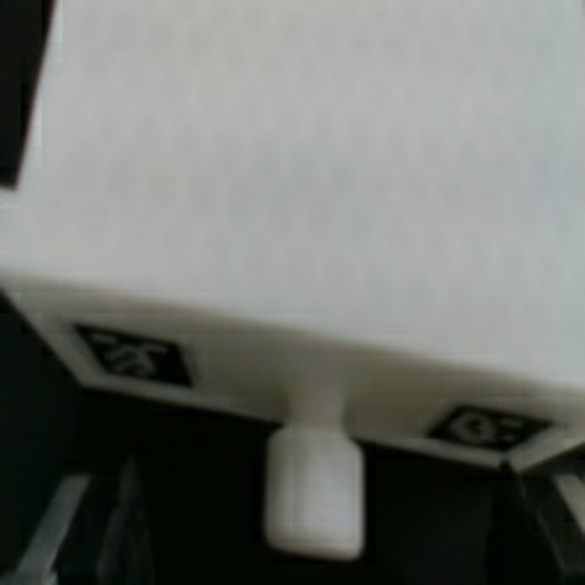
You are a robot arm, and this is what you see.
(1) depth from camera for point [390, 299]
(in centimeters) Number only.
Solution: 7.0
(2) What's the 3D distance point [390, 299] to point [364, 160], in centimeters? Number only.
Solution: 1.5
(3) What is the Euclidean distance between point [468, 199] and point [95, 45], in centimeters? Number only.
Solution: 6.9
